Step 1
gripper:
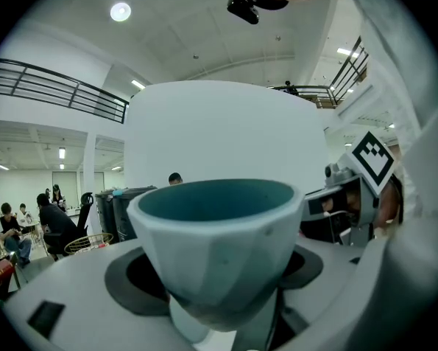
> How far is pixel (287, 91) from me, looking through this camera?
Pixel (287, 91) has a depth from the camera of 2.62m.
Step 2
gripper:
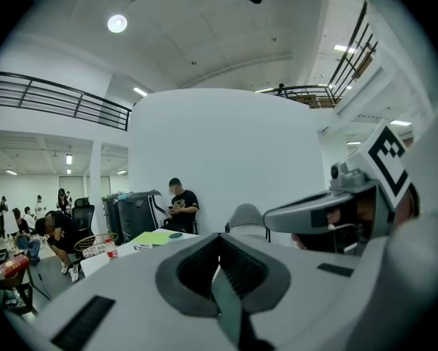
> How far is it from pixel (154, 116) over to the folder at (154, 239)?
Pixel (154, 116) and the folder at (154, 239) are 2.62m apart.
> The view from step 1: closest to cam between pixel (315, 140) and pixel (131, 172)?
The nearer to the camera, of pixel (315, 140) and pixel (131, 172), is pixel (315, 140).
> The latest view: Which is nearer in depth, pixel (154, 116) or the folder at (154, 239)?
From the camera's viewpoint, the closer of pixel (154, 116) and the folder at (154, 239) is the folder at (154, 239).
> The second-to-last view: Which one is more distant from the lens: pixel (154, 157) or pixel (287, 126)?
Out of pixel (154, 157) and pixel (287, 126), the one further from the camera is pixel (154, 157).
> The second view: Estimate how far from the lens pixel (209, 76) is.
Pixel (209, 76) is at a depth of 4.39m.
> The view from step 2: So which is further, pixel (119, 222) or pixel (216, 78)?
Of the two, pixel (119, 222) and pixel (216, 78), the farther is pixel (216, 78).
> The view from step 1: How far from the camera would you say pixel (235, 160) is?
From where the picture was taken, pixel (235, 160) is about 1.44m away.
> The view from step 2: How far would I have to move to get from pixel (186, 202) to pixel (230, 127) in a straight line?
The segment joining pixel (186, 202) and pixel (230, 127) has a length of 1.27m.
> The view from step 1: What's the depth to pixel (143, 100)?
Measured from the camera, pixel (143, 100) is 2.16m away.
